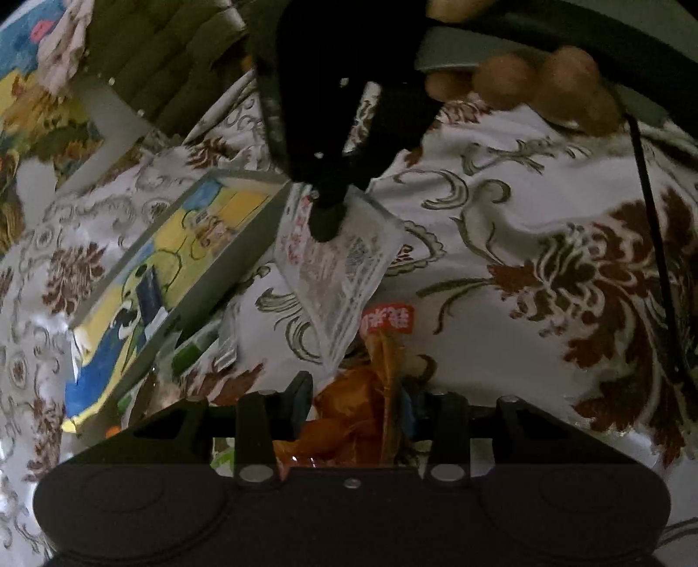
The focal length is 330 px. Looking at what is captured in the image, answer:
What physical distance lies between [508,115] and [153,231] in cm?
49.6

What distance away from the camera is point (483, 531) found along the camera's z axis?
0.042 metres

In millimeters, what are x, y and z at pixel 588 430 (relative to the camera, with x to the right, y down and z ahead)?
(90, 50, 94)

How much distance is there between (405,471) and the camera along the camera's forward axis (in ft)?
0.197

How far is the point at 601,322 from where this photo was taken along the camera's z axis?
112 mm

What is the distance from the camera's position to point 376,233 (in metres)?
0.150

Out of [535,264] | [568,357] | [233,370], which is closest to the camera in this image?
[568,357]

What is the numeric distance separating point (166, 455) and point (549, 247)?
0.657 feet

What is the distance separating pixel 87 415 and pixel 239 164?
1.460ft

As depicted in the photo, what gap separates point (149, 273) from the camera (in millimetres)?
386

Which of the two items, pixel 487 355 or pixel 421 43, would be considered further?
pixel 487 355

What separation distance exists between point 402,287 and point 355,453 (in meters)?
0.107

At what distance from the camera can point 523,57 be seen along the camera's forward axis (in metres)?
0.068

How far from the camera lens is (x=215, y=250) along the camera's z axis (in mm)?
295

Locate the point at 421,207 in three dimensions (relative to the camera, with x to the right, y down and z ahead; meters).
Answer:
(0.051, -0.071, 0.236)

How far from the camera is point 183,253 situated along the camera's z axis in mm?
387

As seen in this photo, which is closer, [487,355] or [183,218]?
[487,355]

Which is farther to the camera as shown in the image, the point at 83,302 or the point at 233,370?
the point at 83,302

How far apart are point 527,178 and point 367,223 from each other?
13.2cm

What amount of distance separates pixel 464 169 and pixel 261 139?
0.390 m

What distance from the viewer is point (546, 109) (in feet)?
0.248

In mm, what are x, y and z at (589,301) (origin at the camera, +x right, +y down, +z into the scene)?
(109, 0, 123)

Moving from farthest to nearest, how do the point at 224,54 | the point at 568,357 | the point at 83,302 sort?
the point at 224,54, the point at 83,302, the point at 568,357
